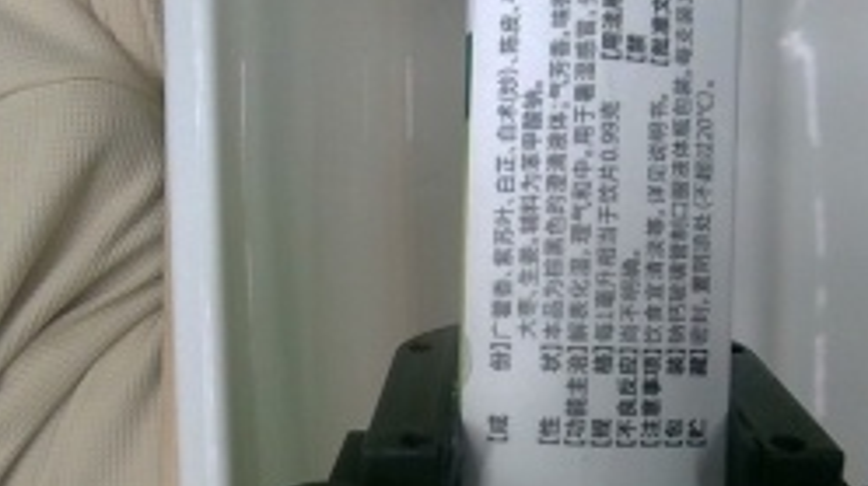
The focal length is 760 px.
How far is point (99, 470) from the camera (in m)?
0.279
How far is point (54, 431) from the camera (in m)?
0.280
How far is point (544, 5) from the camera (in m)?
0.079
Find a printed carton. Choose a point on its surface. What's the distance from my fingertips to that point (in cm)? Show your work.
Where the fingertips would meet: at (552, 400), depth ~ 11.2 cm
Printed carton: at (600, 201), depth ~ 7.9 cm
Forward = object depth - fingertip depth = 7.9 - 11.2 = -3.3 cm
Right of the fingertips ~ 0.2 cm
Down from the fingertips ~ -2.3 cm
Distance = sqrt(forward**2 + right**2 + down**2) = sqrt((-3.3)**2 + 0.2**2 + (-2.3)**2) = 4.0 cm
